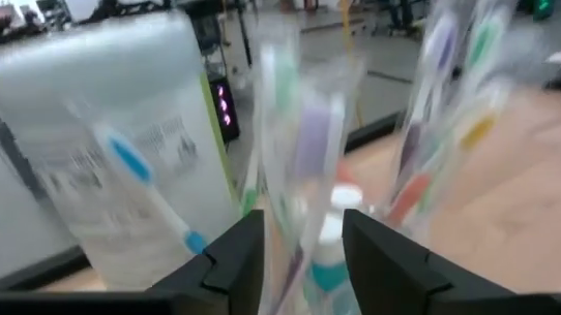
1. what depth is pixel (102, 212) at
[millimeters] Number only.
165
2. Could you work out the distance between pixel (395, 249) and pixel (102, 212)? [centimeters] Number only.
15
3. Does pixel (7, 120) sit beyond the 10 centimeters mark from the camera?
Yes
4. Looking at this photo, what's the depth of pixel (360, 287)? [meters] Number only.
0.09
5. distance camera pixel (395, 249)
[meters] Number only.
0.08
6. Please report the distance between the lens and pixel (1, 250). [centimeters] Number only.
173
